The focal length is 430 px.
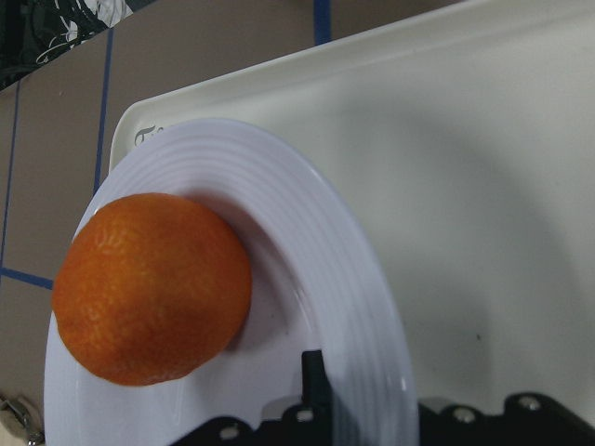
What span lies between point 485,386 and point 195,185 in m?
0.132

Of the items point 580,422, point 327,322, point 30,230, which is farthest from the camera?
point 30,230

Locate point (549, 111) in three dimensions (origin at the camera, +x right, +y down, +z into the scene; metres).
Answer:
(0.087, -0.038, 0.151)

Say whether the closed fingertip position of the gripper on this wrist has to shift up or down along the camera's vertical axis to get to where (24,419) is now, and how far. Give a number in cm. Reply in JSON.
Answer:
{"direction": "down", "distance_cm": 13.9}

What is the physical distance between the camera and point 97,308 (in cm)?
14.3

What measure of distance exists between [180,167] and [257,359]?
85 millimetres

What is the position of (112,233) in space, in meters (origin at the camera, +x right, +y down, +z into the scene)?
(-0.067, 0.005, 0.151)

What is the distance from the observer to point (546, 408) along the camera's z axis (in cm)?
10.3

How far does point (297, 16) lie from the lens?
0.236m

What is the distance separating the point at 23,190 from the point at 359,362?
0.510 metres

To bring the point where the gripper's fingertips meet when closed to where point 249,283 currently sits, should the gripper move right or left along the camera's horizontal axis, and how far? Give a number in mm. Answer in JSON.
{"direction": "left", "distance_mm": 33}

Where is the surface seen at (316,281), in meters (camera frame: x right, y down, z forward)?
(0.004, 0.019, 0.131)

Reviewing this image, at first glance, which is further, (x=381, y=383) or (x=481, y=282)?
(x=481, y=282)

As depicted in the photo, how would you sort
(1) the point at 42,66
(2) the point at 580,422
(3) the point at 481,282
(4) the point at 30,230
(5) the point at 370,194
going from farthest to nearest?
(1) the point at 42,66 → (4) the point at 30,230 → (5) the point at 370,194 → (3) the point at 481,282 → (2) the point at 580,422

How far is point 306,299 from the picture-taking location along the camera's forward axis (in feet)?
0.448

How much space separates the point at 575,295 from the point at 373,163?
0.093 meters

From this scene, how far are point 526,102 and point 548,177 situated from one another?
0.096 ft

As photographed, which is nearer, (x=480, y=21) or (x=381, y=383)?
(x=381, y=383)

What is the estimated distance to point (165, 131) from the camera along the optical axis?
0.584ft

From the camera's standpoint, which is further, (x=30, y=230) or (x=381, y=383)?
(x=30, y=230)

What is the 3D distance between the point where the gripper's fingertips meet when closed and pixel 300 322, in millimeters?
24

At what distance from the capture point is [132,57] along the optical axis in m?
0.354

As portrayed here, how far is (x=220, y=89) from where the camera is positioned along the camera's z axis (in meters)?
0.264

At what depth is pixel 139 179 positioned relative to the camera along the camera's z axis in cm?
19.0

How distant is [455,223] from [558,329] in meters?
0.050

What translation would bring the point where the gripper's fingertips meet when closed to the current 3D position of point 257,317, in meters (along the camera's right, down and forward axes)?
(-0.030, -0.020, 0.019)

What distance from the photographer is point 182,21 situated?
31.0cm
